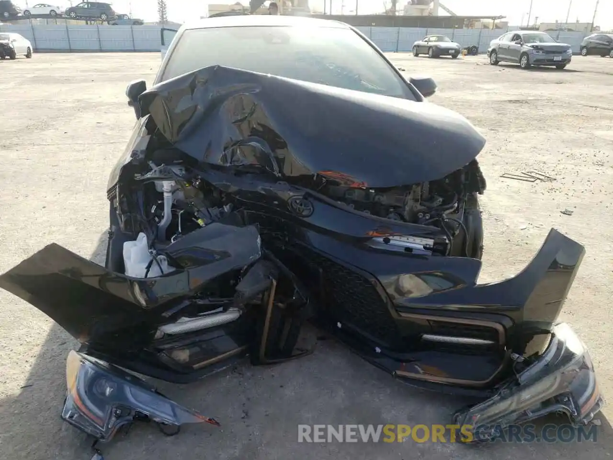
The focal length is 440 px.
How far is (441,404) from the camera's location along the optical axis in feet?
7.16

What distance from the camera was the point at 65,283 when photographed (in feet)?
5.62

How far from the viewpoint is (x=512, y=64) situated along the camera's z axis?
70.0 ft

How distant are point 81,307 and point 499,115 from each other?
9.11 metres

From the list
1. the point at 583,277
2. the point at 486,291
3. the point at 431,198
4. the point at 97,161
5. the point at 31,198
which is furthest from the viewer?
the point at 97,161

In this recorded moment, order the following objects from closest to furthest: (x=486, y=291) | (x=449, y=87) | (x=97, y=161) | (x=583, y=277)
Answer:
1. (x=486, y=291)
2. (x=583, y=277)
3. (x=97, y=161)
4. (x=449, y=87)

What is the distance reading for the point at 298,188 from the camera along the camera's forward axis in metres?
2.04

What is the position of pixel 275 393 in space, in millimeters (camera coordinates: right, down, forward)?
(-157, 820, 2227)

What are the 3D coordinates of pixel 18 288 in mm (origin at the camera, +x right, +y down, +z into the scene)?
(-1087, 220, 1679)

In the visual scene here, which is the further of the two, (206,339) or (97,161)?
(97,161)

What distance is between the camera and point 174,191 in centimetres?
229

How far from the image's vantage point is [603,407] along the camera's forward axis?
2.15m

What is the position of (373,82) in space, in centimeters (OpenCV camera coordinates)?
(49, -107, 321)

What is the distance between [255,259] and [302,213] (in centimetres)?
30

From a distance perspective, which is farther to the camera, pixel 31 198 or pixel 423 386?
pixel 31 198

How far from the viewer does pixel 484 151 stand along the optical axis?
6492 mm

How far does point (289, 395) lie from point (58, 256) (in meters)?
1.25

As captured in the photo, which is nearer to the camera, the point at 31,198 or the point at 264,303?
the point at 264,303

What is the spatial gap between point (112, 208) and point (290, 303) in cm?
112

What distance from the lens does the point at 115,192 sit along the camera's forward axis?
2.34 metres

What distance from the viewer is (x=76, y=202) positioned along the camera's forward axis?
4.52 metres

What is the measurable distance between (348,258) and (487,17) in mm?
56929

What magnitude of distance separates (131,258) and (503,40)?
73.2ft
